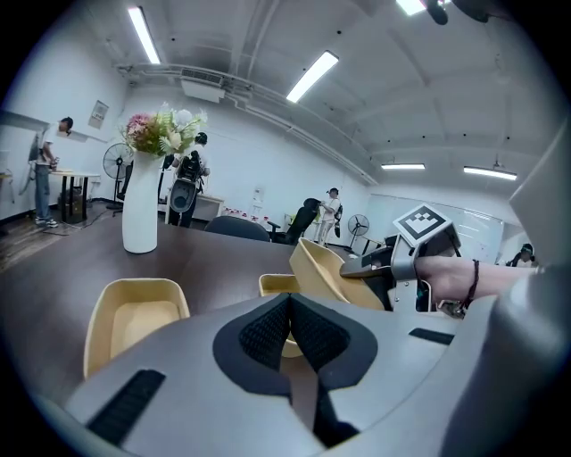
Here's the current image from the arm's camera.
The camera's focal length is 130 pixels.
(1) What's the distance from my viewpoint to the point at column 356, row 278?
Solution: 8.2 in.
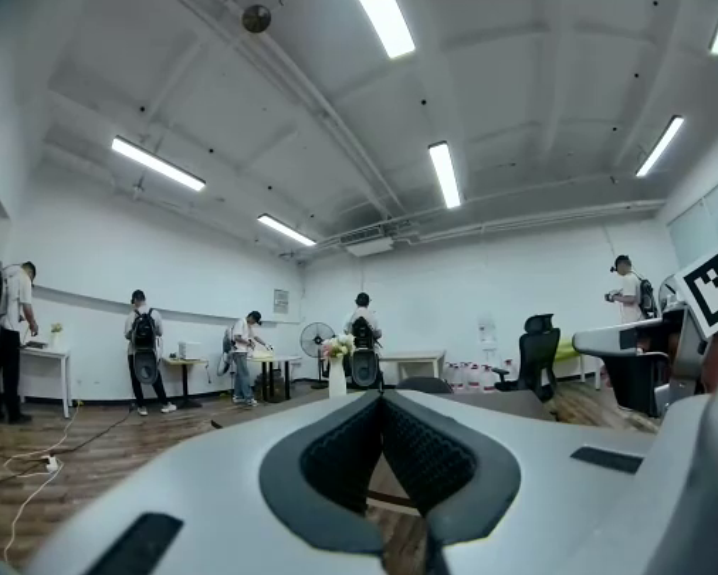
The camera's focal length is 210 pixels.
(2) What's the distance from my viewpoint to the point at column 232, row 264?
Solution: 143.7 in.
